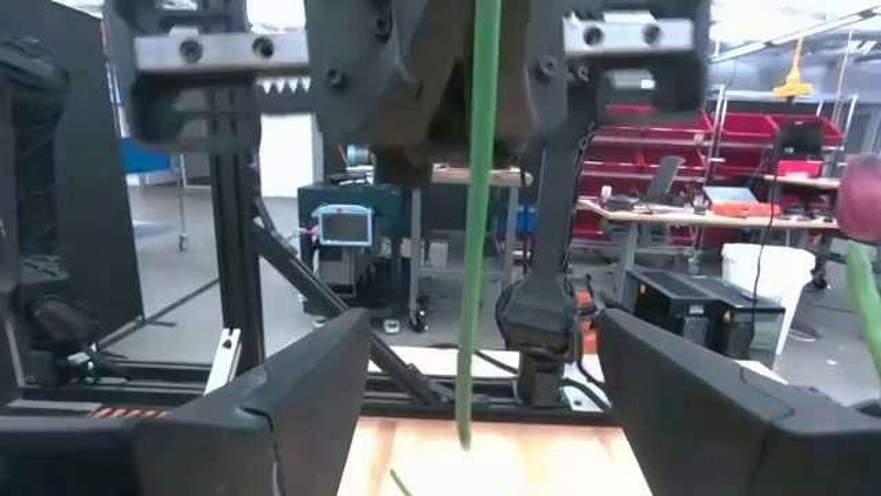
**Determine the displacement, expressed in the gripper frame, that brings the fingertips to the dark maroon tulip. Measure in centimeters.**
19.9 centimeters right, 1.0 centimeters up and 12.4 centimeters forward

**How much more forward travel do the fingers need to be level with the green stem @ <487, 50> (centimeters)?**
0.8 centimeters

**What is the vertical displacement of the green stem @ <487, 50> from the gripper axis in the gripper frame (centimeters)?**
6.2 centimeters up

